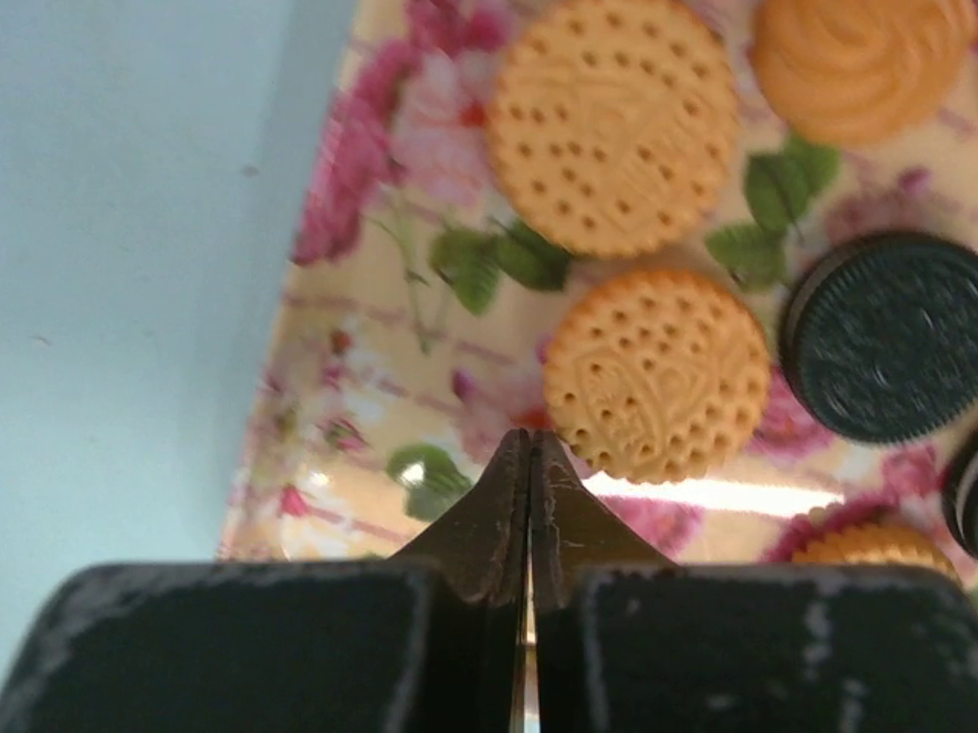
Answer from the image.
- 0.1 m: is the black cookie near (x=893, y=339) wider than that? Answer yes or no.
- No
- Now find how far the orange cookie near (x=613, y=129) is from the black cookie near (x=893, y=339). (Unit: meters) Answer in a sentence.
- The distance from the black cookie near (x=893, y=339) to the orange cookie near (x=613, y=129) is 0.072 m.
